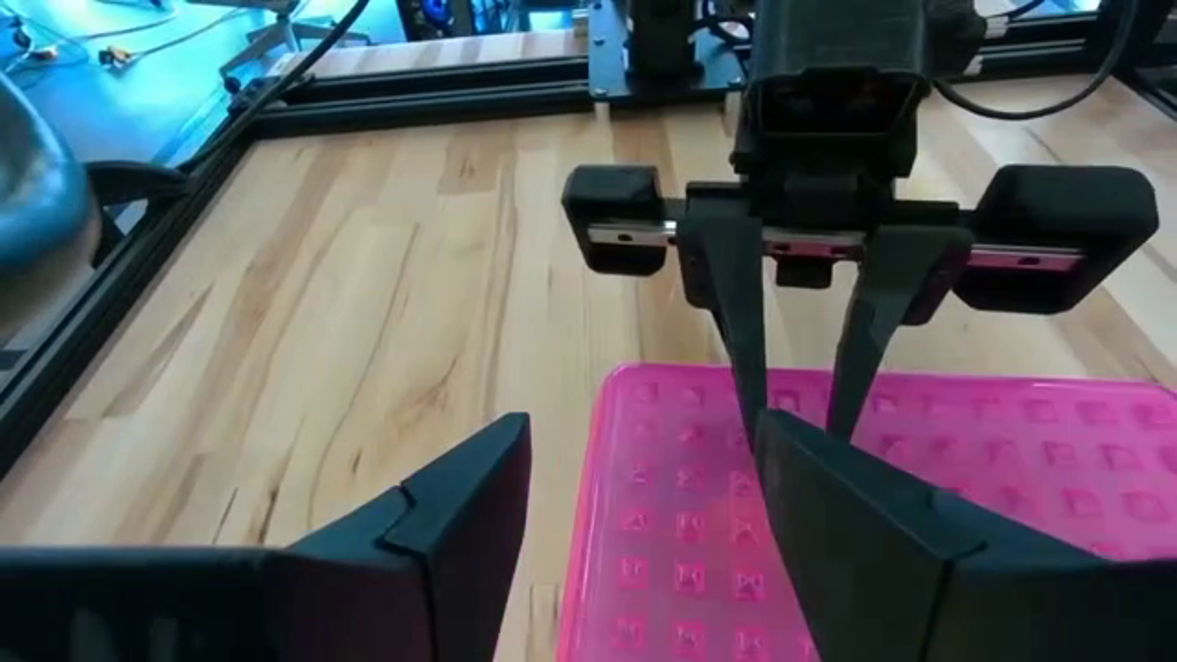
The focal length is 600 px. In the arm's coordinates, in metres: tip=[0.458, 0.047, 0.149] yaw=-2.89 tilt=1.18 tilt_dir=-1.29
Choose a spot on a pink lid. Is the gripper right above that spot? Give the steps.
Pink lid: pixel (690, 486)
Spot straight below the gripper: (656, 633)
Error right in the picture ≈ 0.015 m
Error up in the picture ≈ 0.047 m
Picture right, in the arm's axes = (cos(yaw), sin(yaw)) = (cos(-2.89), sin(-2.89)) = (-0.969, -0.249)
Picture up, in the arm's axes = (-sin(yaw), cos(yaw)) = (0.249, -0.969)
Move = error right × picture right + error up × picture up = 0.015 × (-0.969, -0.249) + 0.047 × (0.249, -0.969) = (-0.003, -0.049) m
Goal = tip + move = (0.458, 0.047) + (-0.003, -0.049) = (0.455, -0.002) m
Distance to move = √((-0.003)² + (-0.049)²) = 0.049 m
Lined up (within 0.02 m)? 0.049 ≥ 0.02, so no
